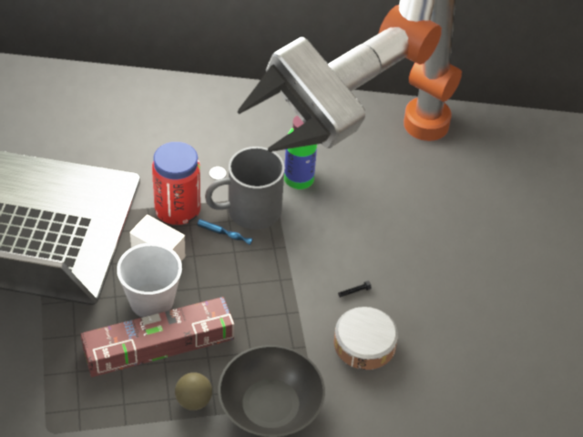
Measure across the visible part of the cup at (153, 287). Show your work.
Physical size ~ 9.7 cm
Opposite edges: (143, 244), (160, 312)
Size in pixels = sqrt((160 - 143)**2 + (312 - 244)**2) = 70 px
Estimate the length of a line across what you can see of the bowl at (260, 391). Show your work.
Physical size ~ 13.8 cm
Opposite edges: (218, 391), (324, 391)
Size in pixels = 324 - 218 = 106 px
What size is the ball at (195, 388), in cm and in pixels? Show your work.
Physical size ~ 4.6 cm
Opposite edges: (180, 404), (206, 378)
Size in pixels = sqrt((206 - 180)**2 + (404 - 378)**2) = 37 px
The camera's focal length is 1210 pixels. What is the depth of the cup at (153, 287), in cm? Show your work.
Distance = focal length * physical size / size in pixels = 1210 * 9.7 / 70 = 167.7 cm
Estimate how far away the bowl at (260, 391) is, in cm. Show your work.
Distance = focal length * physical size / size in pixels = 1210 * 13.8 / 106 = 157.5 cm
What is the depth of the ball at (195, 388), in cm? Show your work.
Distance = focal length * physical size / size in pixels = 1210 * 4.6 / 37 = 150.4 cm
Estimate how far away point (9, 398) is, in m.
1.574
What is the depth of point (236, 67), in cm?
209.3
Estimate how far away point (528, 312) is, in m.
1.701
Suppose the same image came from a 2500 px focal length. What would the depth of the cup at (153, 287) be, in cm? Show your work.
Distance = focal length * physical size / size in pixels = 2500 * 9.7 / 70 = 346.4 cm
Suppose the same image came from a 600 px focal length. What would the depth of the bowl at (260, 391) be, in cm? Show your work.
Distance = focal length * physical size / size in pixels = 600 * 13.8 / 106 = 78.1 cm
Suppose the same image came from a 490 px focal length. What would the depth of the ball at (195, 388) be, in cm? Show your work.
Distance = focal length * physical size / size in pixels = 490 * 4.6 / 37 = 60.9 cm
